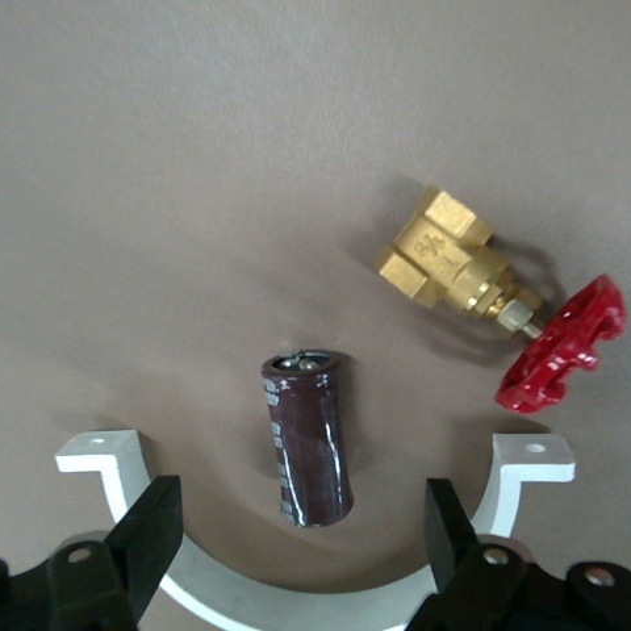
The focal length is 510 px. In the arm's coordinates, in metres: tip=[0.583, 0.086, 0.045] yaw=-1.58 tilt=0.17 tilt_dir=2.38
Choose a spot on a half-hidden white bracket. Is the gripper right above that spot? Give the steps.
Half-hidden white bracket: pixel (509, 494)
Spot straight below the gripper: (313, 477)
Gap right in the image ~ 0.071 m
Gap up in the image ~ -0.005 m
Image right, in the arm's axes = (cos(yaw), sin(yaw)) = (cos(-1.58), sin(-1.58)) = (-0.009, -1.000)
Image up, in the arm's axes = (-sin(yaw), cos(yaw)) = (1.000, -0.009)
Move = gap right * image right + gap up * image up = 0.071 * (-0.009, -1.000) + (-0.005) * (1.000, -0.009) = (-0.006, -0.071) m
New position = tip + move = (0.583, 0.086) + (-0.006, -0.071) = (0.577, 0.015) m
Distance to move = sqrt((-0.006)**2 + (-0.071)**2) = 0.071 m
Lined up (within 0.02 m)? 0.071 >= 0.02, so no
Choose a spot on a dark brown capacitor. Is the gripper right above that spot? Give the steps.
Dark brown capacitor: pixel (308, 437)
Spot straight below the gripper: (313, 477)
Gap right in the image ~ -0.001 m
Gap up in the image ~ 0.016 m
Image right, in the arm's axes = (cos(yaw), sin(yaw)) = (cos(-1.58), sin(-1.58)) = (-0.009, -1.000)
Image up, in the arm's axes = (-sin(yaw), cos(yaw)) = (1.000, -0.009)
Move = gap right * image right + gap up * image up = -0.001 * (-0.009, -1.000) + 0.016 * (1.000, -0.009) = (0.016, 0.001) m
New position = tip + move = (0.583, 0.086) + (0.016, 0.001) = (0.599, 0.087) m
Distance to move = sqrt(0.016**2 + 0.001**2) = 0.016 m
Lined up (within 0.02 m)? 0.016 < 0.02, so yes
